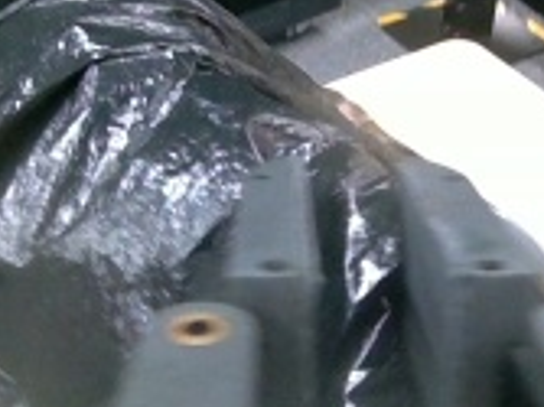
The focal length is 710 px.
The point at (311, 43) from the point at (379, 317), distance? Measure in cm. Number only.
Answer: 168.2
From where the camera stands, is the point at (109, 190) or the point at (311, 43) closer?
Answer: point at (109, 190)
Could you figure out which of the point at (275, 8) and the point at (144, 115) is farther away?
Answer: point at (275, 8)
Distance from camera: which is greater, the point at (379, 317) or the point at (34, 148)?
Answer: point at (34, 148)
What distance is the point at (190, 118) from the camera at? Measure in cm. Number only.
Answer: 15.4
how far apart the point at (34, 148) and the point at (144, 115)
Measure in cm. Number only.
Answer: 2.6
